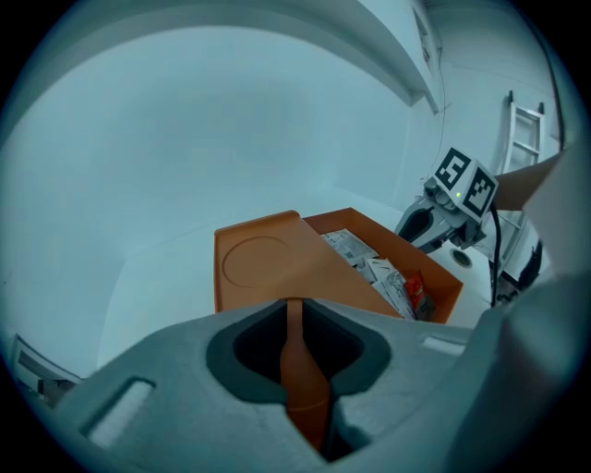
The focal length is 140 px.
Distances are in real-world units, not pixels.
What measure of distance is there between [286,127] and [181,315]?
53.3cm

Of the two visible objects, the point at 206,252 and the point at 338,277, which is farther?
the point at 206,252

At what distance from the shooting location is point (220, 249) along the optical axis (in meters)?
0.159

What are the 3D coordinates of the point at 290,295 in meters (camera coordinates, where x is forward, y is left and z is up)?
(0.125, 0.005, -0.056)

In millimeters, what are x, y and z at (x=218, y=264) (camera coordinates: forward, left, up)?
(145, 88, -33)

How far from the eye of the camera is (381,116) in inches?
21.75

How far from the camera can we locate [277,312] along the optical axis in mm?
85

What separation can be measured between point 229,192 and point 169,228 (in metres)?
0.203

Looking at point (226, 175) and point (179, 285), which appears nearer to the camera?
point (179, 285)

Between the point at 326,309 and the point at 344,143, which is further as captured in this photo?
the point at 344,143

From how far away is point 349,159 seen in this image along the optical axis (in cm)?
57.6

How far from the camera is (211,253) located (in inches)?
11.58

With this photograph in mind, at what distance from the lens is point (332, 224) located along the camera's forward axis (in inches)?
10.88

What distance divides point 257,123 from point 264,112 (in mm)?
40

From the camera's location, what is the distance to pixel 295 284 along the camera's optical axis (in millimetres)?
132

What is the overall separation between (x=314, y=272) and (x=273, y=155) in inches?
15.49

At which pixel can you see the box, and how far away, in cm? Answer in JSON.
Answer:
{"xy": [269, 263], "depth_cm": 14.8}

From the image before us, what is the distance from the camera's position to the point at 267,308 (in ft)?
0.277
